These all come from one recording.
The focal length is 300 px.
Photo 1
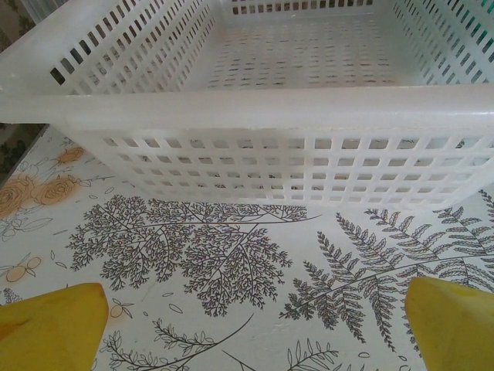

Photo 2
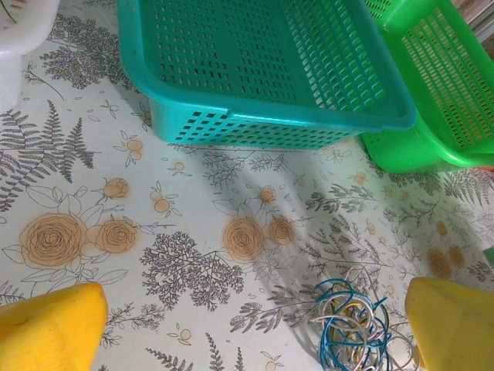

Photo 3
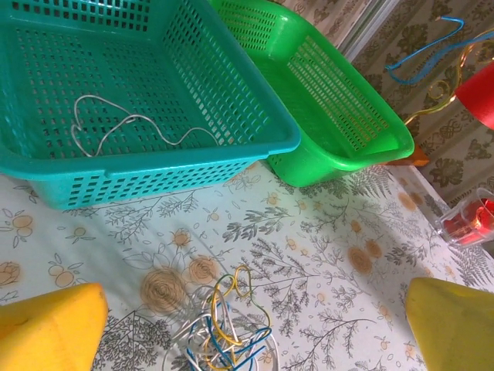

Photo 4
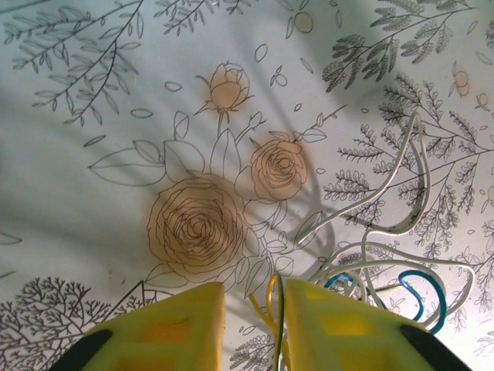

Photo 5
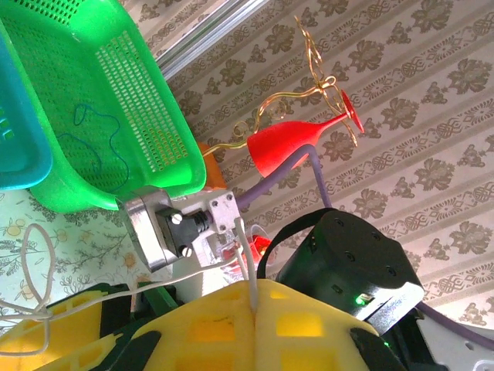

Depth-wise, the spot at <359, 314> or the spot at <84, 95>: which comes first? spot at <359, 314>
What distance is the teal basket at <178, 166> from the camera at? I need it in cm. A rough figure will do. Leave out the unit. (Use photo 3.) 22
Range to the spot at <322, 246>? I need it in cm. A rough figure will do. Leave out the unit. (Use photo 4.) 14
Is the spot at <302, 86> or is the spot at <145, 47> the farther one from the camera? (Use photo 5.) spot at <302, 86>
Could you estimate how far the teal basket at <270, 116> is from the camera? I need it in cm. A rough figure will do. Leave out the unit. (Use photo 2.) 20
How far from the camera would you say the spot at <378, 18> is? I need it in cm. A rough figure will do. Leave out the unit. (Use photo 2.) 55
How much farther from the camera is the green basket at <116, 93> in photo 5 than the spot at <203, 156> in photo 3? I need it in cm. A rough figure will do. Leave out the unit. 29
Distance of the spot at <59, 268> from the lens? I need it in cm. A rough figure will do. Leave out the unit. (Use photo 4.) 10
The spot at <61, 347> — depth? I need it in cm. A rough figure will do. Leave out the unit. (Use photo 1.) 7
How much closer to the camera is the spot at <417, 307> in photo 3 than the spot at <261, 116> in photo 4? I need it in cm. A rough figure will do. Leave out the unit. 4
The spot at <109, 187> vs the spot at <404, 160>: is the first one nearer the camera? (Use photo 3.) Yes
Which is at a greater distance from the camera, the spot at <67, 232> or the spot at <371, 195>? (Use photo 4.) spot at <371, 195>
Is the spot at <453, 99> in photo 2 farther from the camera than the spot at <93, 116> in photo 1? Yes
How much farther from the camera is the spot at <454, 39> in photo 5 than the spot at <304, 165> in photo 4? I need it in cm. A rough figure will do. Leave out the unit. 44
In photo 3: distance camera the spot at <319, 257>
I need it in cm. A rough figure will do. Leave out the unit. 37
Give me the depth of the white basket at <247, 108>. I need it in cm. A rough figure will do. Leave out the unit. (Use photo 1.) 9
